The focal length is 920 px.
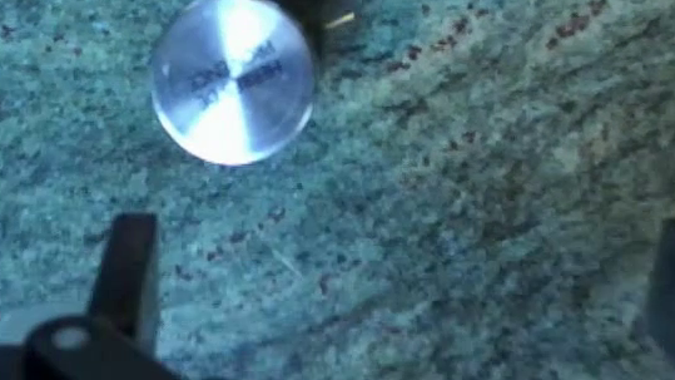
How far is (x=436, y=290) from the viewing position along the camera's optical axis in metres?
0.342

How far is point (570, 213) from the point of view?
338mm

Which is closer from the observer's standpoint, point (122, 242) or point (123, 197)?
point (122, 242)

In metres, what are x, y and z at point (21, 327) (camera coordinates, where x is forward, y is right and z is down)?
(0.339, -0.120, 0.053)

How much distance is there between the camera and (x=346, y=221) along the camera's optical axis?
13.24 inches

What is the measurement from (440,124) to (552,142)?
1.56 inches

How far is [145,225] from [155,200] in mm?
189

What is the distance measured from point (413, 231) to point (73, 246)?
0.126 metres

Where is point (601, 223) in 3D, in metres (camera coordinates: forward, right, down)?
(0.339, 0.092, 0.012)

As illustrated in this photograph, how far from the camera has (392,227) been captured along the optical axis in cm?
33.7

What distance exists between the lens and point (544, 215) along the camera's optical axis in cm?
33.8

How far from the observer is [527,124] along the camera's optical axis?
332 mm

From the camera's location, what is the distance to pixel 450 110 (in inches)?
13.02

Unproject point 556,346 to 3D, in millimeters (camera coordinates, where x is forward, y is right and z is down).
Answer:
(346, 78, 56)

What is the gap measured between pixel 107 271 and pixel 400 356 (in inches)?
8.88

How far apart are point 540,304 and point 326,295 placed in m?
0.077

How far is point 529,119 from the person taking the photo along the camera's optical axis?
0.332m

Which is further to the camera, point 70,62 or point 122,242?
point 70,62

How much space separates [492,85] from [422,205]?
4.9cm

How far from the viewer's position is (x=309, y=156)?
0.332 metres
